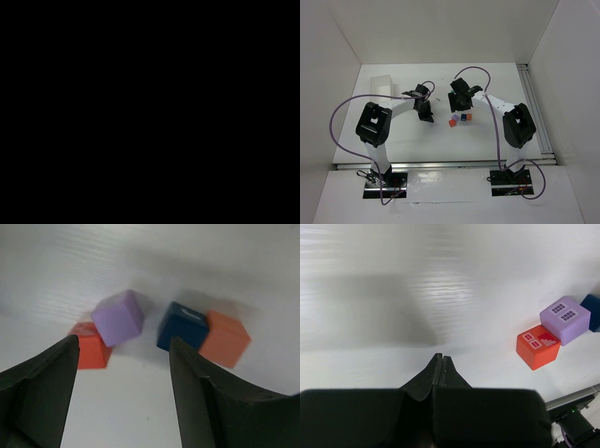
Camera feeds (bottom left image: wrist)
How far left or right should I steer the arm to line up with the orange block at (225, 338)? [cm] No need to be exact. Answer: Right 7 centimetres
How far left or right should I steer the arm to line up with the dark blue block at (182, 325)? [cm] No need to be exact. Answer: Right 4 centimetres
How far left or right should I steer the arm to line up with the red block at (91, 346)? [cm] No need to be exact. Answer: Left 3 centimetres
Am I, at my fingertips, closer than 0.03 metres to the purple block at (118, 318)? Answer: No
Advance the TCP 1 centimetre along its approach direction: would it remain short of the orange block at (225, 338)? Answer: Yes
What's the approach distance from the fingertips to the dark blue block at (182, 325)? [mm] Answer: About 30 millimetres
